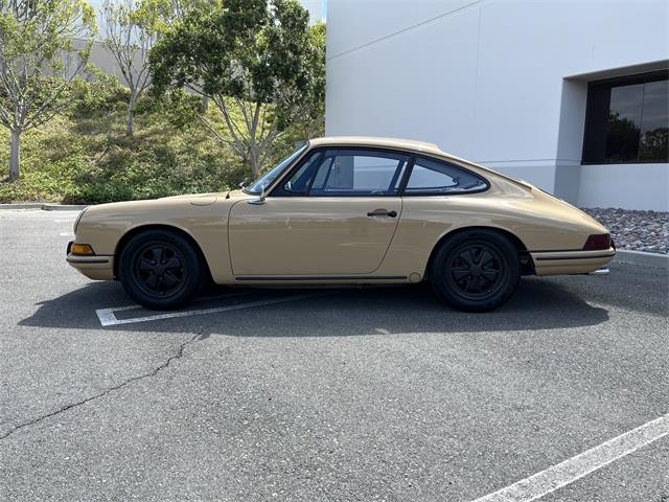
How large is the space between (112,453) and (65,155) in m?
18.8

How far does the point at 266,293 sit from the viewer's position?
4656 mm

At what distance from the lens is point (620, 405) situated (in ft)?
8.43

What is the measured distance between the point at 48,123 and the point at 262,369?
851 inches

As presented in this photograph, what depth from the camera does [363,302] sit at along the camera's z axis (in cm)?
436

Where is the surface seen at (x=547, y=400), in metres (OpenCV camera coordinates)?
(1.12, 0.78, 2.62)

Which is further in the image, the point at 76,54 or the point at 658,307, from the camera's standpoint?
the point at 76,54

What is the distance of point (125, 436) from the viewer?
2.26m

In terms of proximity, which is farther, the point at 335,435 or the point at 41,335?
the point at 41,335

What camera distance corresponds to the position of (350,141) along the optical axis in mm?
4125

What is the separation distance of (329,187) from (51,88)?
1483 centimetres

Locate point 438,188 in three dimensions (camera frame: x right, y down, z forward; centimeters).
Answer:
(85, -51, 409)

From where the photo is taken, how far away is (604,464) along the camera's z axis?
2.07 m

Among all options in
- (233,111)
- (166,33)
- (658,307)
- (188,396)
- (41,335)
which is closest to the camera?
(188,396)

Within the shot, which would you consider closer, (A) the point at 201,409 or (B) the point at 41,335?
(A) the point at 201,409

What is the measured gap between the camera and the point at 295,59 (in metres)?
16.1

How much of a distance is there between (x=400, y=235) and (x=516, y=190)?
3.63 feet

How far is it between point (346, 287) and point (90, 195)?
13.2m

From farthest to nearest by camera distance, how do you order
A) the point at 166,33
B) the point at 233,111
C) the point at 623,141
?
1. the point at 233,111
2. the point at 166,33
3. the point at 623,141

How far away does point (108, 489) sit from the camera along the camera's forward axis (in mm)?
1896

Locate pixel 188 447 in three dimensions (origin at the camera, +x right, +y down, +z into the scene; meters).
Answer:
(-0.64, 0.86, 2.19)

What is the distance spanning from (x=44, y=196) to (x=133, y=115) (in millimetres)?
7566

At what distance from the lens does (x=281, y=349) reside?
3264 millimetres
